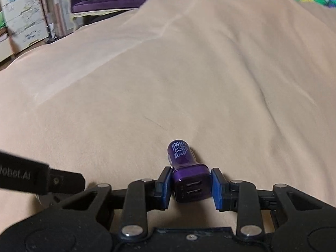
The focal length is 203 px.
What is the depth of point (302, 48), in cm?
36.3
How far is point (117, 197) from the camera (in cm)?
8.7
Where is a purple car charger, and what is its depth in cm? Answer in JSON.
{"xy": [189, 177], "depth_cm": 11.5}
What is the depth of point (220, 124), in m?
0.20
